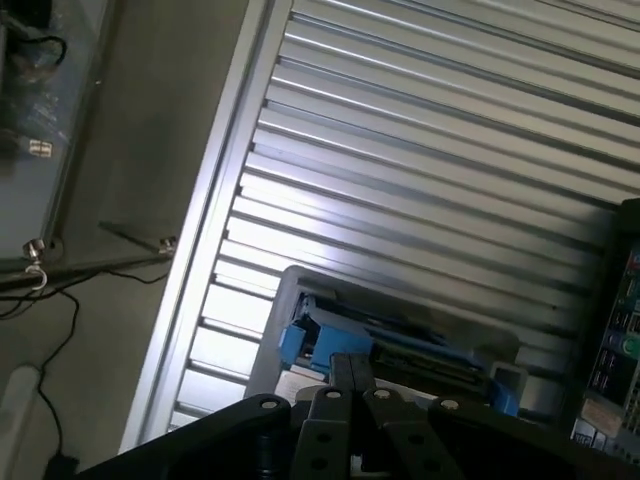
range to point (403, 267) - 34 cm.
range to point (143, 121) - 117 cm.
range to point (263, 324) - 34 cm.
range to point (96, 205) - 117 cm.
range to point (613, 192) - 34 cm.
range to point (185, 109) - 116 cm.
point (49, 75) depth from viewpoint - 99 cm.
straight-line distance point (403, 267) to point (185, 109) - 104 cm.
